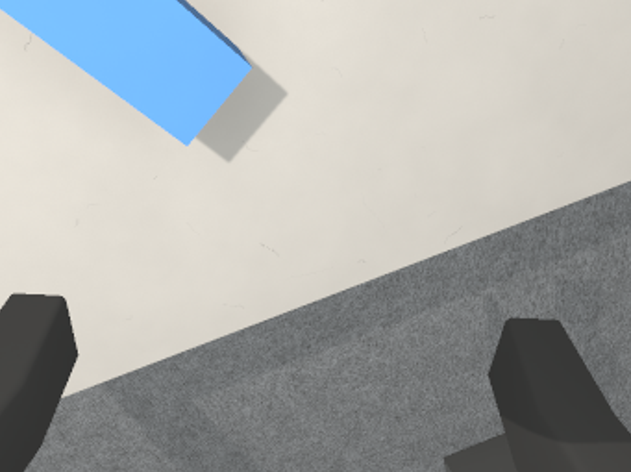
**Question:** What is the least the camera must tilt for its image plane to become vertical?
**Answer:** 56°.

